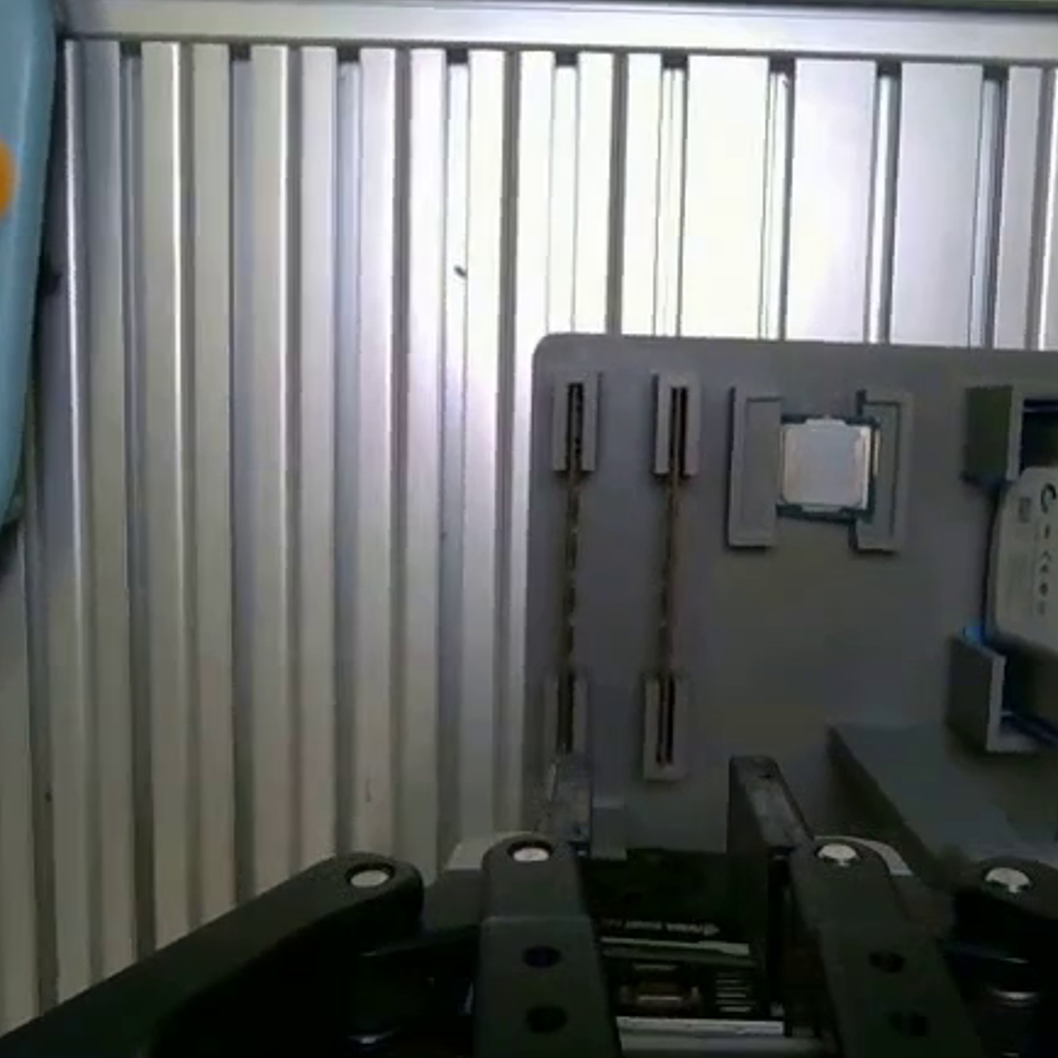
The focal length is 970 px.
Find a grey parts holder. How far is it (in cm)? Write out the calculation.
Location: (788, 630)
Edge pixels: (797, 797), (812, 344)
Apparent size = √((812 - 797)² + (797 - 344)²) = 453 px
Physical size ≈ 17.0 cm
Distance = focal length · physical size / apparent size = 970 · 17.0 / 453 = 36.4 cm
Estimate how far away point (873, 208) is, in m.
0.35
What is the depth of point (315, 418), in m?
0.36
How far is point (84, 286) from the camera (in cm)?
35.5
